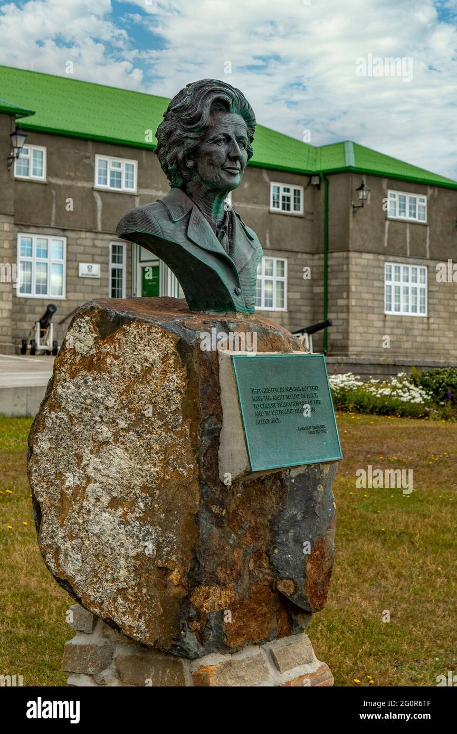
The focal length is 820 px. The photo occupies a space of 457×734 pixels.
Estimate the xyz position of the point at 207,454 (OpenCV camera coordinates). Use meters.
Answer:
(-0.12, 0.48, 4.52)

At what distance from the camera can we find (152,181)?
26.6 meters

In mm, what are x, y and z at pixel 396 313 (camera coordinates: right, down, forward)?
(6369, -2036, 30984)

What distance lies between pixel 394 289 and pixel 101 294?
38.4ft

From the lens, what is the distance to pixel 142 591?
4566 millimetres

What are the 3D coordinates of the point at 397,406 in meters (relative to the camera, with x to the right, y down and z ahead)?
(3.62, 0.85, 17.48)

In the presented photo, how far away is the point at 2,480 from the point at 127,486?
542 cm

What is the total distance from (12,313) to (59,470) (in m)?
20.0

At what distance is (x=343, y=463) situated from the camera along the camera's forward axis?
11.5m

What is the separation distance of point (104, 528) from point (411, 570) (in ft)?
12.1

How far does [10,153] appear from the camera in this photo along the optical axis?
23.4 metres

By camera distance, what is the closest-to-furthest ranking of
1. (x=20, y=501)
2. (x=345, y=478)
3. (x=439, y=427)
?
1. (x=20, y=501)
2. (x=345, y=478)
3. (x=439, y=427)

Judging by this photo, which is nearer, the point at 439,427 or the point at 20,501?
the point at 20,501

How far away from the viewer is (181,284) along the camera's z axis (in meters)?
5.26

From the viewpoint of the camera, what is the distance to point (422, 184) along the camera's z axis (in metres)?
32.0

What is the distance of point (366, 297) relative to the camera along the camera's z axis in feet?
98.5

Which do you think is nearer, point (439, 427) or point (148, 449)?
point (148, 449)

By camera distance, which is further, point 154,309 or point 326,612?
point 326,612

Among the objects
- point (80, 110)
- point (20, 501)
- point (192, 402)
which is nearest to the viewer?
point (192, 402)

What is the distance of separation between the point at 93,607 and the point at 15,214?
21119 mm

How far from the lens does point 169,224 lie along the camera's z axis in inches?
201

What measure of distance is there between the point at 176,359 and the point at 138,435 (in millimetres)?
477

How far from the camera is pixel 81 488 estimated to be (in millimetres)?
4715
